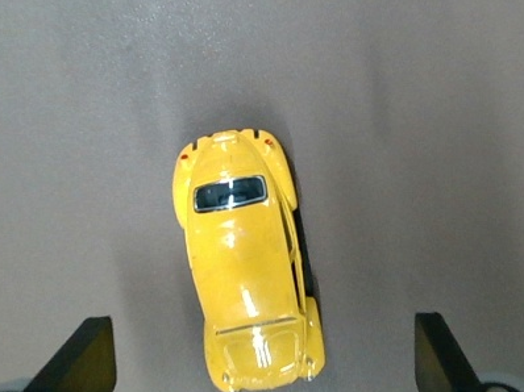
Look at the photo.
So how far away from us is the yellow beetle car located at x=235, y=196 in this picture?
Answer: 7.4 inches.
open gripper how much for the yellow beetle car located at x=235, y=196?
Answer: 1.6 inches.
Work out how long the yellow beetle car located at x=235, y=196 is.
Answer: 4.0 inches.
